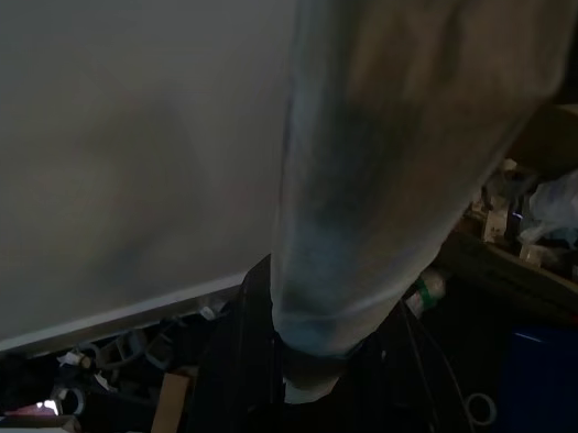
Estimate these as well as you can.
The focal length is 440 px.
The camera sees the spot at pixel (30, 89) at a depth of 28 cm.
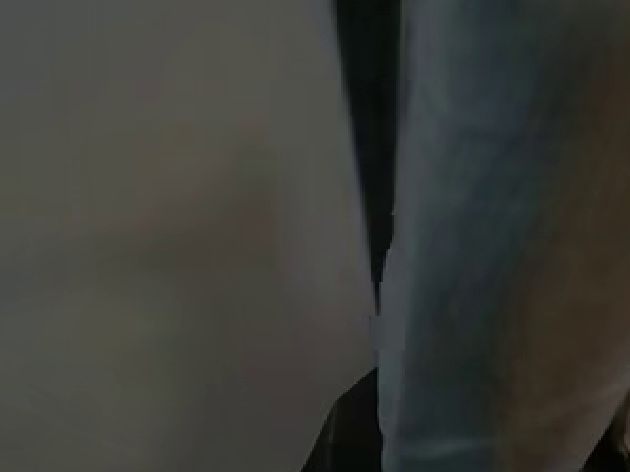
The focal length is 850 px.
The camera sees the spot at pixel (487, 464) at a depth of 6 cm.
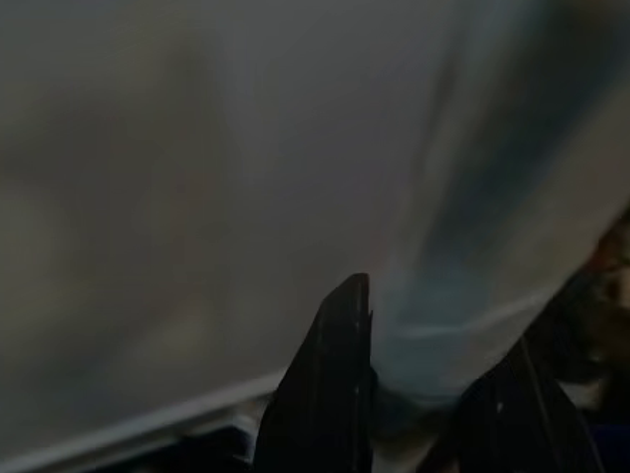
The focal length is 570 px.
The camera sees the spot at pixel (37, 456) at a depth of 52 cm.
